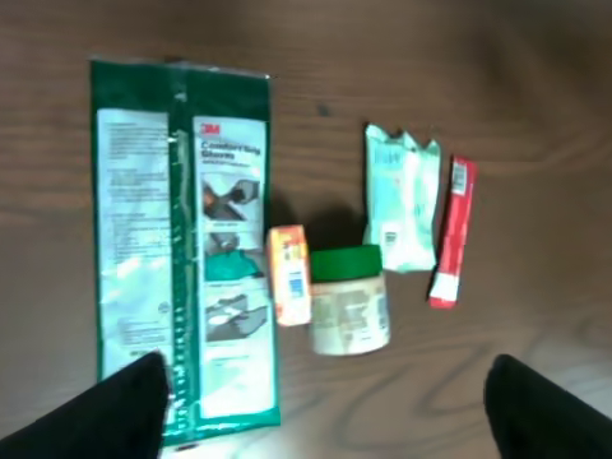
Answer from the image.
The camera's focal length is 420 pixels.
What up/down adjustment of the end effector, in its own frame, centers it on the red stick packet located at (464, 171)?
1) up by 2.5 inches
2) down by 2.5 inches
2) down by 2.5 inches
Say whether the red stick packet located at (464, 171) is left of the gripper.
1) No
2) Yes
1) No
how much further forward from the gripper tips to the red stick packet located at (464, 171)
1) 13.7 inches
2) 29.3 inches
1) 13.7 inches
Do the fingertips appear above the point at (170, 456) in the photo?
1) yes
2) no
1) yes
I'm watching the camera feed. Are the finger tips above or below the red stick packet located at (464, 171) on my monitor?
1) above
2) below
2) below
